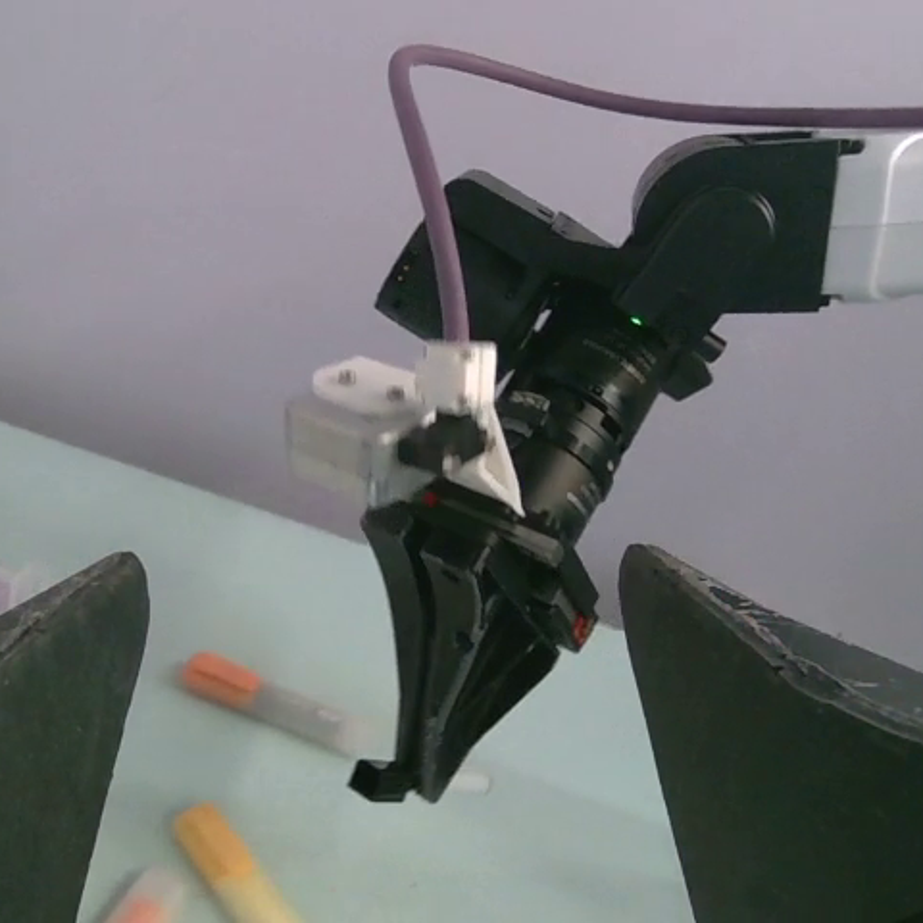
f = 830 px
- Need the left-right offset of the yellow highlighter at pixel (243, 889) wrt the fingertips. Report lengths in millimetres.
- Left by 65mm.
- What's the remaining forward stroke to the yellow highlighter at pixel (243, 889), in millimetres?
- 10mm.
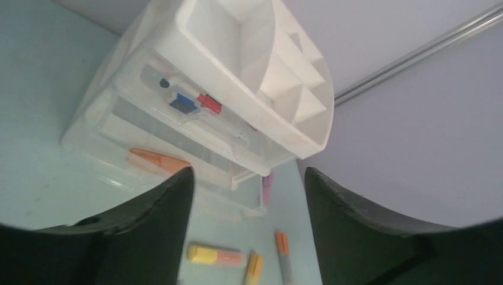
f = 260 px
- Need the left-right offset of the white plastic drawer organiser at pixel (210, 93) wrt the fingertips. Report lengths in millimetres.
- Left by 38mm.
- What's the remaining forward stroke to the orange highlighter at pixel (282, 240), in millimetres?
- 104mm.
